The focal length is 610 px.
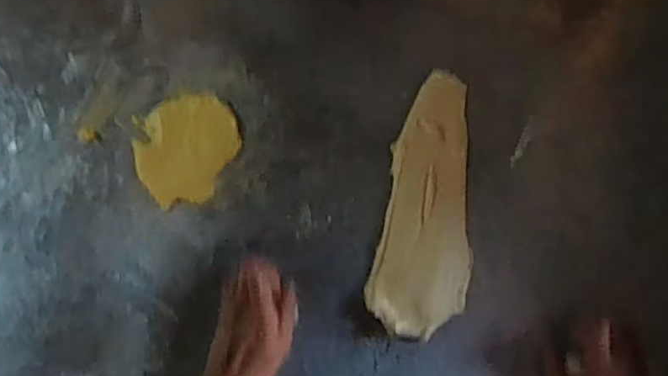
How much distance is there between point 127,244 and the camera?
0.64 meters

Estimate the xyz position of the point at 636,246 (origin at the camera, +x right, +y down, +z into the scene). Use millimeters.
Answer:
(321, 63, 636)

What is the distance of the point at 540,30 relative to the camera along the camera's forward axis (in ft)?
2.25

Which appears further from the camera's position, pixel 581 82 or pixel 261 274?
pixel 581 82

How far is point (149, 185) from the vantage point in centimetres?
64.0

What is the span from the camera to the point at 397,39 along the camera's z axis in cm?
67.2

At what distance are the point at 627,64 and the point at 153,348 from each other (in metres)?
0.59

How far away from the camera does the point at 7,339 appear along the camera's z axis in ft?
2.05

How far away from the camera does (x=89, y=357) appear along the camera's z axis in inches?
24.38

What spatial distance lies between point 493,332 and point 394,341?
102 millimetres

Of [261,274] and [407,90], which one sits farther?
[407,90]

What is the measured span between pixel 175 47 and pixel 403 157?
27.5 cm

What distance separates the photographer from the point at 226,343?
56.8cm

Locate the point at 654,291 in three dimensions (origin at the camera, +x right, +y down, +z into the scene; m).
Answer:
(0.333, 0.108, 0.621)

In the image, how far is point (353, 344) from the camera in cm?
61.4

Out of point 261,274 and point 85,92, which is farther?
point 85,92

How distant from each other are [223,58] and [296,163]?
0.459ft

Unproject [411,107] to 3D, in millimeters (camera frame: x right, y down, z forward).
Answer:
(83, -86, 643)

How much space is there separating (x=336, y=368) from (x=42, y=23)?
0.49m

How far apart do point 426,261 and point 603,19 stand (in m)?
0.34

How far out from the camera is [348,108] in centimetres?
65.1
